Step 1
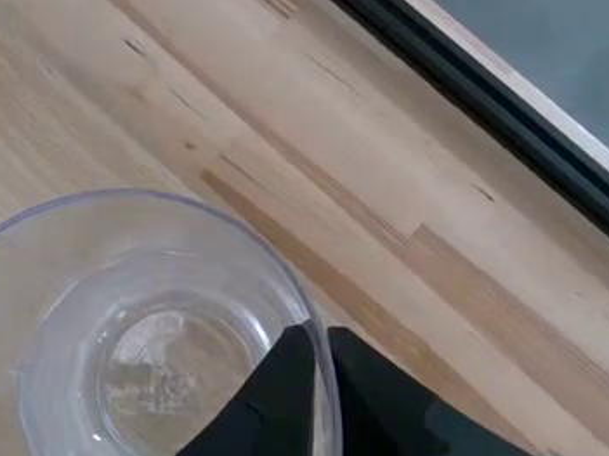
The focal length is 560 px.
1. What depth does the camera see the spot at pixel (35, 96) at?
33.4 centimeters.
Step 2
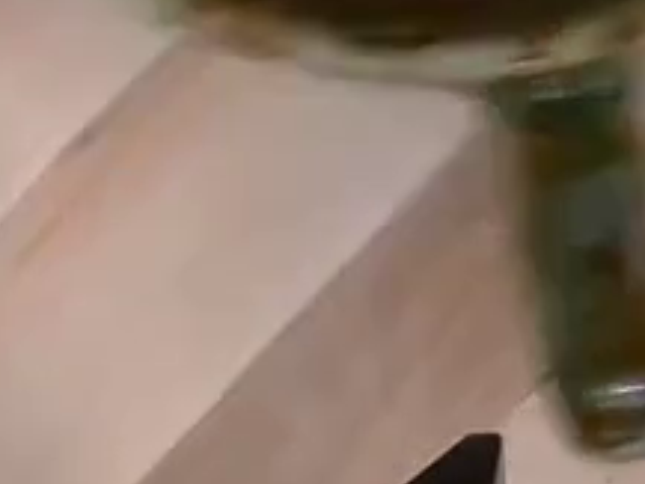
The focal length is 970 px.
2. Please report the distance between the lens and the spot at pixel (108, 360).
20.7 centimeters.
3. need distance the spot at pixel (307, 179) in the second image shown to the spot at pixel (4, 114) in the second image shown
5.9 centimeters.
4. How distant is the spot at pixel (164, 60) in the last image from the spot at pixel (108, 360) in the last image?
6.1 centimeters.
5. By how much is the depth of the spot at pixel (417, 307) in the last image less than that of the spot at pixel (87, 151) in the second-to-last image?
13.6 centimeters.
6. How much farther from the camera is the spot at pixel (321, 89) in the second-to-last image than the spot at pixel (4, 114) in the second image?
14.4 centimeters.
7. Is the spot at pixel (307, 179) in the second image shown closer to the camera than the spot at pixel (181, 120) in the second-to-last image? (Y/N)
Y.
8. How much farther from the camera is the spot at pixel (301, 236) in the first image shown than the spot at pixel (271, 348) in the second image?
13.1 centimeters.
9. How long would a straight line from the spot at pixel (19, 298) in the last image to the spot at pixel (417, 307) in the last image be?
7.9 centimeters.
